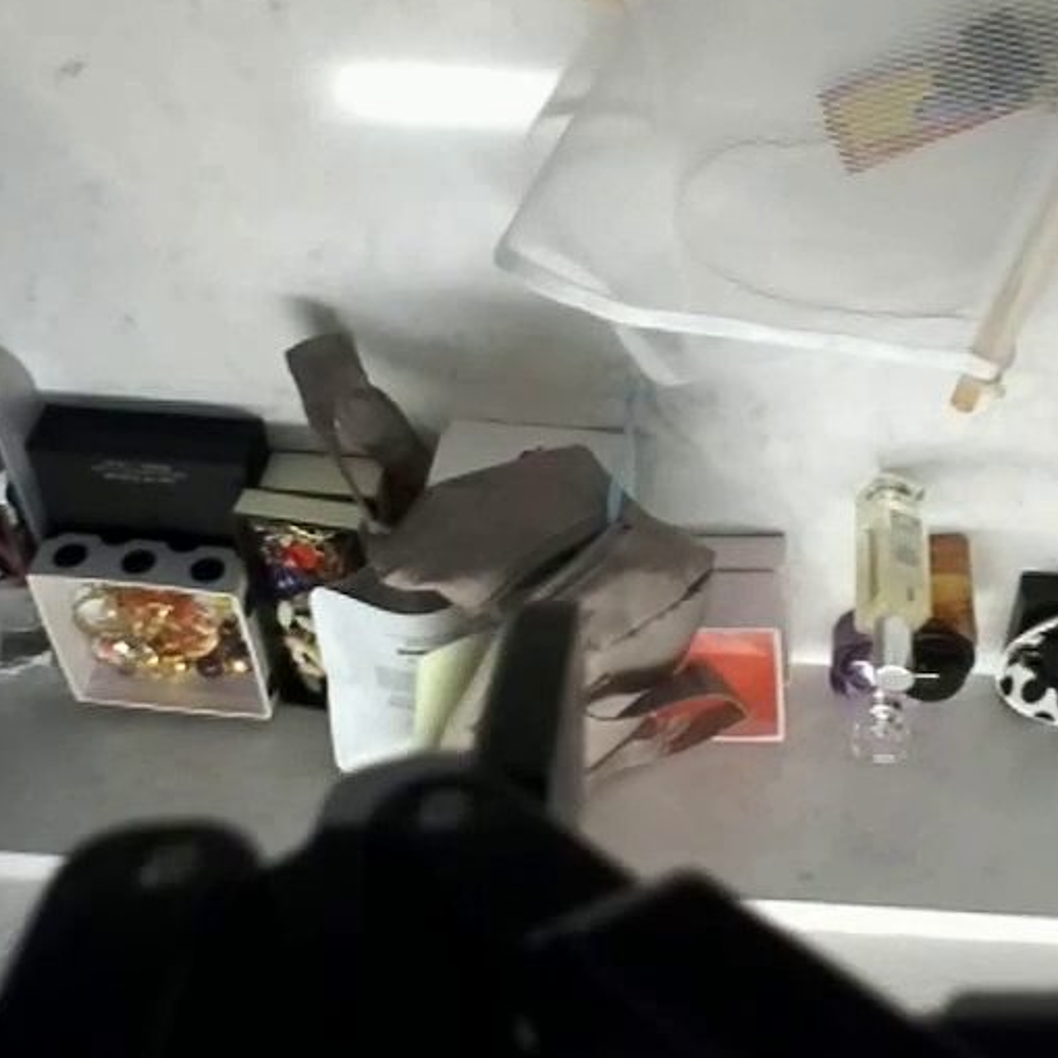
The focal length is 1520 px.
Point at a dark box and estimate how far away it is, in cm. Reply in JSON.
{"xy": [150, 466], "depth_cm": 75.1}
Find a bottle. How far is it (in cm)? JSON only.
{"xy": [888, 501], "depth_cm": 75.8}
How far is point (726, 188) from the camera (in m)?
0.639
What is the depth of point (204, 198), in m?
0.677
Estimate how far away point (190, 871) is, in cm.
10.6
